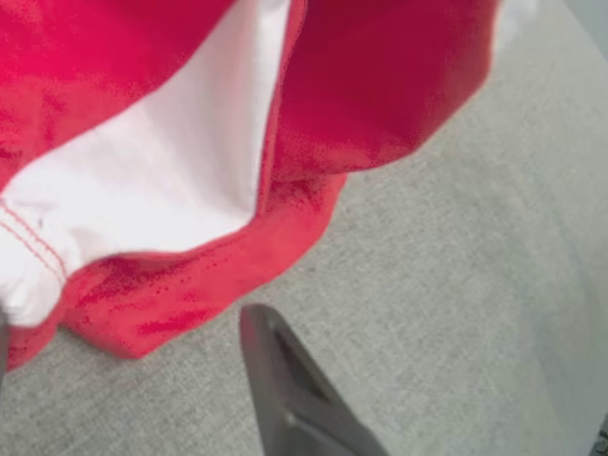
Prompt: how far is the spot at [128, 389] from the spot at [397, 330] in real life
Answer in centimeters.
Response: 10.8 cm

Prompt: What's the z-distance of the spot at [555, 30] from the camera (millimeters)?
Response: 427 mm

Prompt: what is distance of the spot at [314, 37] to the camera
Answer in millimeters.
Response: 138 mm

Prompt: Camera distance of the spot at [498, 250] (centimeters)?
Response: 28.0 cm

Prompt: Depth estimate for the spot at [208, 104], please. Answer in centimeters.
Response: 12.6 cm

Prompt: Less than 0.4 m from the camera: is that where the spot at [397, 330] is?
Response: yes

